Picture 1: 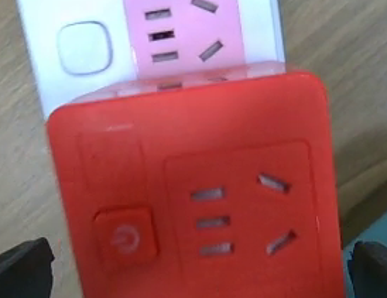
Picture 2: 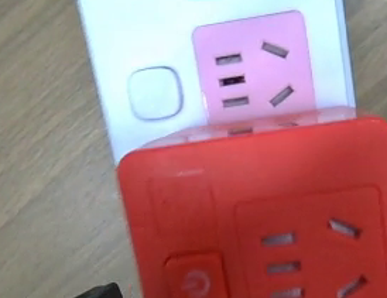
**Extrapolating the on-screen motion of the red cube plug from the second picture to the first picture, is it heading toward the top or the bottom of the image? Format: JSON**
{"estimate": "the top"}

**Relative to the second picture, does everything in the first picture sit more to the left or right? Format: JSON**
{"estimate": "left"}

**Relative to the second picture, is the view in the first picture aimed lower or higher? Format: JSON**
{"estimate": "lower"}

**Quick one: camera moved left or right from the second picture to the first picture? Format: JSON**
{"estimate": "right"}

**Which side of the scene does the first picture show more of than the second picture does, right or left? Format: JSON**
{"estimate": "right"}

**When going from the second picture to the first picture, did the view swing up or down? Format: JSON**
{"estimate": "down"}

